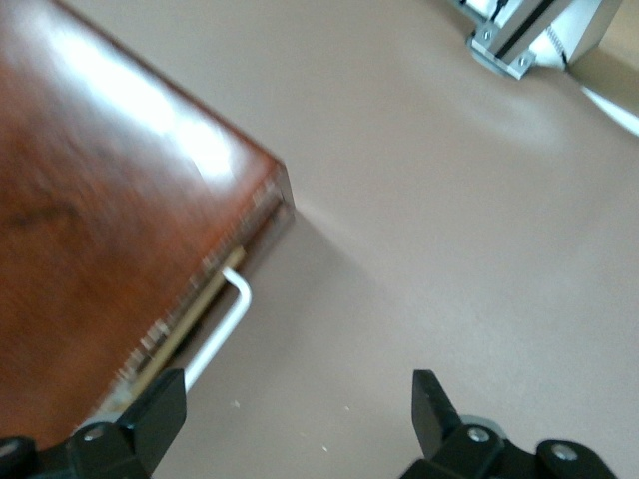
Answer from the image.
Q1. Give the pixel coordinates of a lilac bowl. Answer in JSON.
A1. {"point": null}

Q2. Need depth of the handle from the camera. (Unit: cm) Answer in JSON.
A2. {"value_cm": 31.5}

